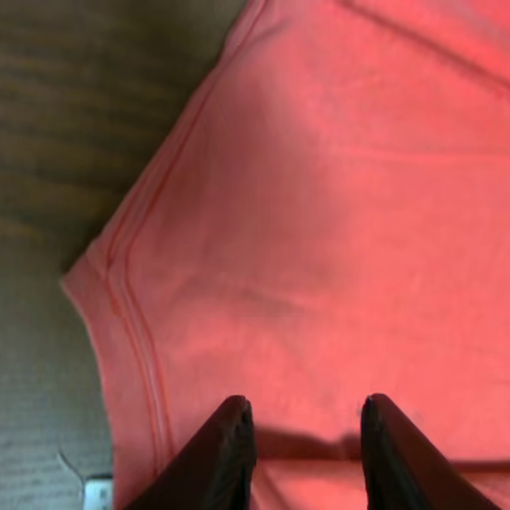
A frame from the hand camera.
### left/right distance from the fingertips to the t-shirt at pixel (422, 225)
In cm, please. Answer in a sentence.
To line the gripper up with the t-shirt, it needs to move 6cm right.

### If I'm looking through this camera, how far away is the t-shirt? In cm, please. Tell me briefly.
The camera sees the t-shirt at a depth of 23cm.

